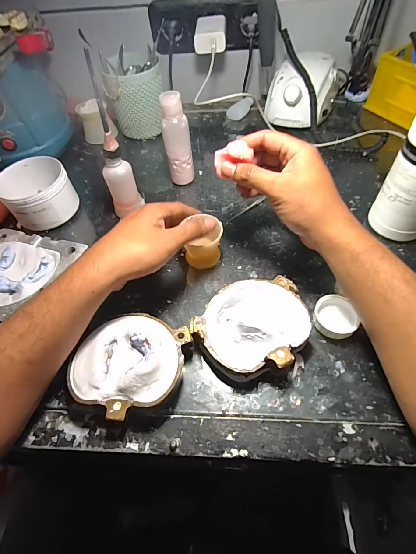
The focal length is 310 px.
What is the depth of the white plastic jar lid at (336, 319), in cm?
32.4
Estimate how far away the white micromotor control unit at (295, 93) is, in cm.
54.1
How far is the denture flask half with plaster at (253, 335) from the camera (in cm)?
31.5
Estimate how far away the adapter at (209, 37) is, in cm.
53.1
